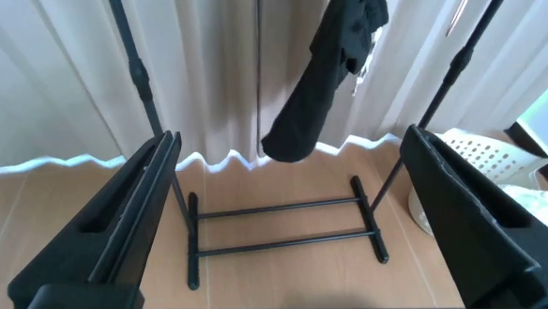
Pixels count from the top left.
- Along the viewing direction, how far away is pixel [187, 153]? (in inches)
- Approximately 58.0 in.
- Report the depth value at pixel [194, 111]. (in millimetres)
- Somewhere near 1265 mm.
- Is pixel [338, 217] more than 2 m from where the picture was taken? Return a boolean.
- false
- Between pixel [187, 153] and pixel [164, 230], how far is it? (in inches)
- Just about 14.8 in.
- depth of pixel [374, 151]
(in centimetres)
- Depth: 165.1 cm.
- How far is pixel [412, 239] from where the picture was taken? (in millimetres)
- That's 1322 mm.
